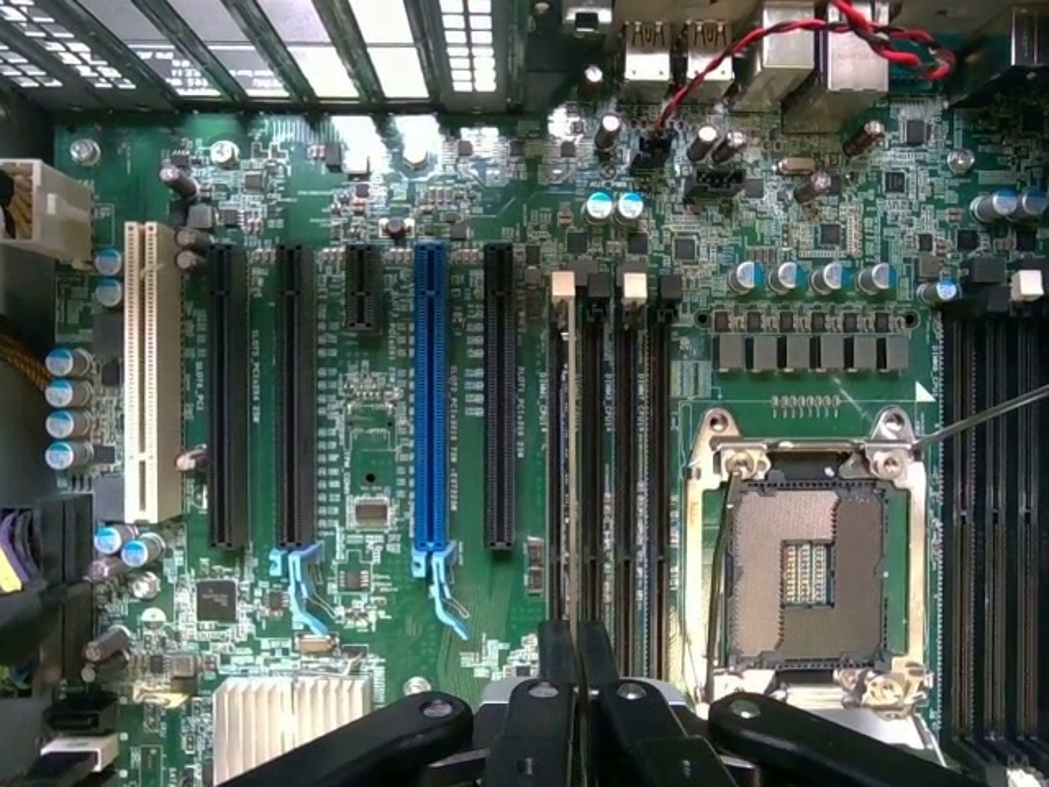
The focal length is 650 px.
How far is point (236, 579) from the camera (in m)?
0.20
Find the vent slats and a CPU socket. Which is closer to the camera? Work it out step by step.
Vent slats: at (474, 46), depth ~ 16.2 cm
CPU socket: at (810, 564), depth ~ 20.1 cm
Depths: 16.2 < 20.1
Closer: vent slats
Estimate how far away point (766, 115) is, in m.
0.20
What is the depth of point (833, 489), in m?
0.20
